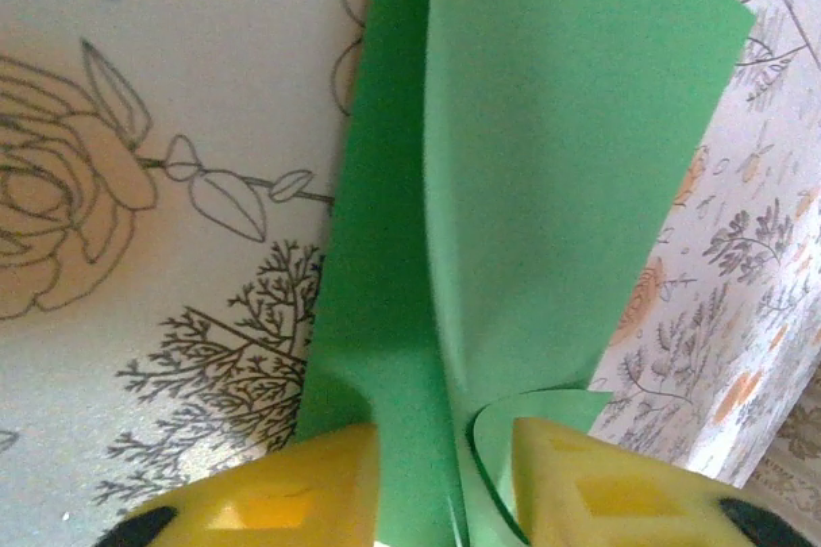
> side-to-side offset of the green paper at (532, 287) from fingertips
18 mm right
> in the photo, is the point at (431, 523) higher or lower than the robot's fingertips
lower
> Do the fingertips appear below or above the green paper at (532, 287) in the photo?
below
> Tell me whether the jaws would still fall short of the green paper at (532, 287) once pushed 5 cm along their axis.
no
